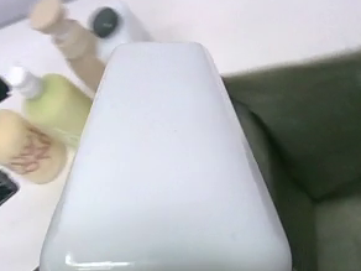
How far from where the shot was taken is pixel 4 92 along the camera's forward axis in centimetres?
29.7

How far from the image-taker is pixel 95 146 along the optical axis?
0.11m

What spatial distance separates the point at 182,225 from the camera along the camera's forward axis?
84mm

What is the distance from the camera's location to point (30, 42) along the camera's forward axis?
927 mm

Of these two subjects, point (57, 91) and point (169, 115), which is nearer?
point (169, 115)

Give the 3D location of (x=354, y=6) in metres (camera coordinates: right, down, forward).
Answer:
(0.222, -0.163, 0.637)

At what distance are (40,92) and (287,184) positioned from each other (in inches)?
14.02

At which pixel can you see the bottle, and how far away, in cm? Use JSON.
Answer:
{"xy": [163, 218], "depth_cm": 8.6}

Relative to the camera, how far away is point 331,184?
504mm

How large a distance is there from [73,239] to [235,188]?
3.3 cm

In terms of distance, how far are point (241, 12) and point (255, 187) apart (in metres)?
0.65

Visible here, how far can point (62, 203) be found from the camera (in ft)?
0.31

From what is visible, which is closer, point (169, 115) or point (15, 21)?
point (169, 115)

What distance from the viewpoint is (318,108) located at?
34.5cm

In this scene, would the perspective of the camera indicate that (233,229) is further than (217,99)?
No

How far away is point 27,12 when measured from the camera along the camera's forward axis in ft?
3.26

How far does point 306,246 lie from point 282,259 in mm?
432

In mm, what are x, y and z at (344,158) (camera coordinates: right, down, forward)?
(149, 22, 440)
